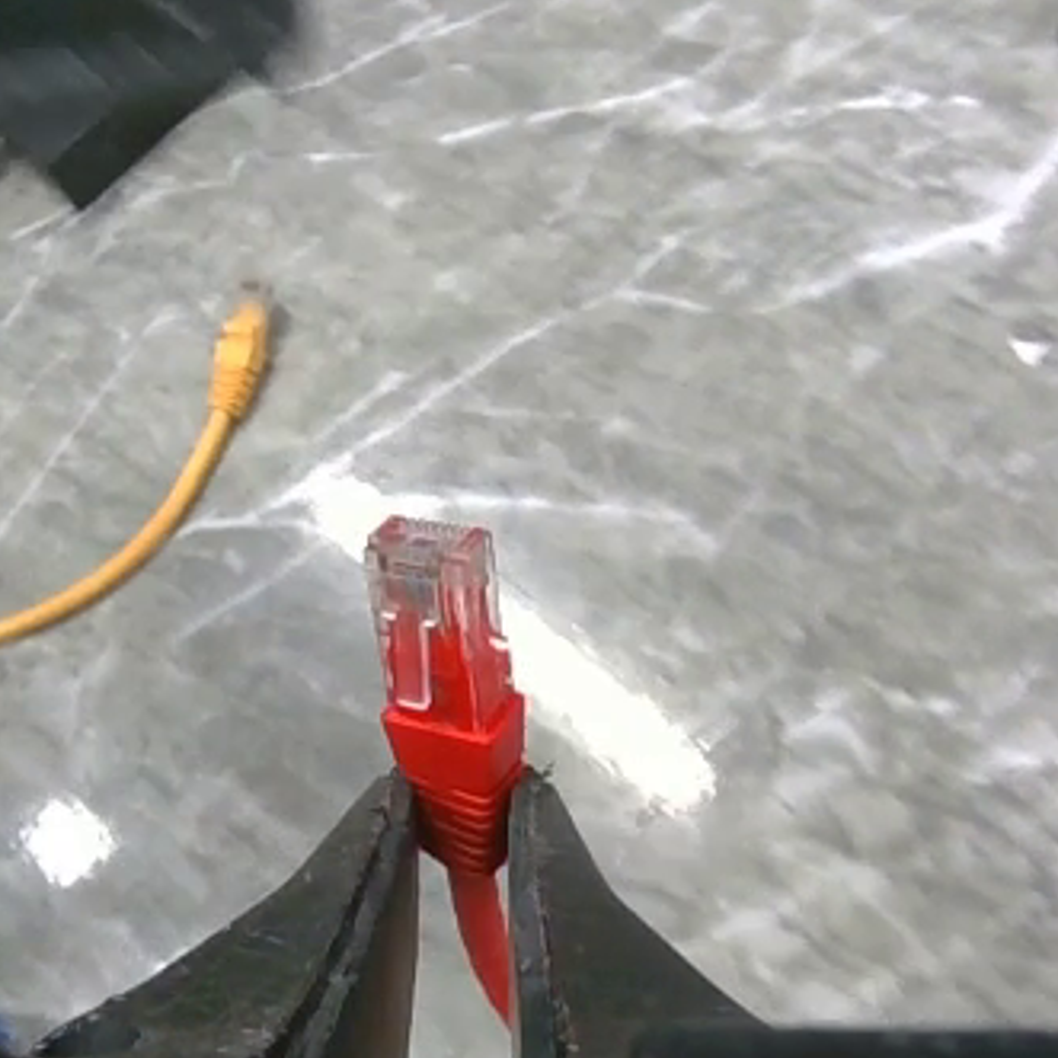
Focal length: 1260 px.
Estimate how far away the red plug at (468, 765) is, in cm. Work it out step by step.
Actual span ≈ 1.3 cm
Edge pixels: (403, 773), (523, 759)
Apparent span = √((523 − 403)² + (773 − 759)²) = 121 px
Distance = focal length × actual span ÷ apparent span = 1260 × 1.3 ÷ 121 = 13.5 cm
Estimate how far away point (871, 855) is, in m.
0.33
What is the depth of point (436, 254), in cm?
40.1
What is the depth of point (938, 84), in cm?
39.1
